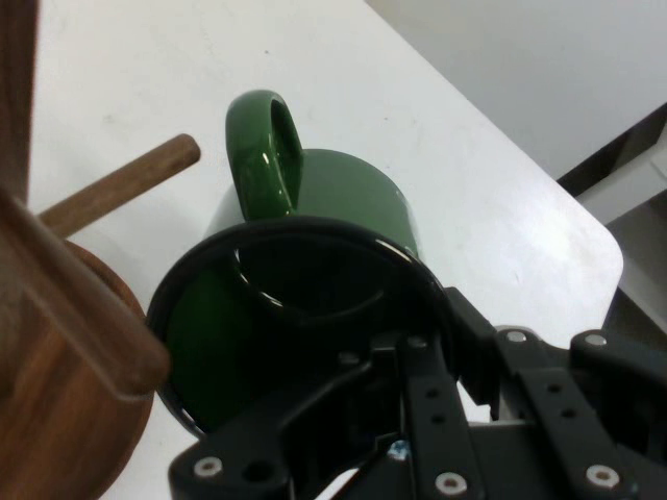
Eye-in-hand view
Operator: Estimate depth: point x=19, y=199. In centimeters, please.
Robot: About 12.1 centimeters
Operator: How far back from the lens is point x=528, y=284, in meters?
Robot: About 0.493 meters
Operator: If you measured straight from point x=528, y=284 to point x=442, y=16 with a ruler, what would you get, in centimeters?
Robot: About 54.6 centimeters
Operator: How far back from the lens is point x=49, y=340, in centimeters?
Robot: About 29.1 centimeters
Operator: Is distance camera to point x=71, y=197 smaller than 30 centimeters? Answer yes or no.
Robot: Yes
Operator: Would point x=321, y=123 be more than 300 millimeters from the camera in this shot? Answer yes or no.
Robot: Yes
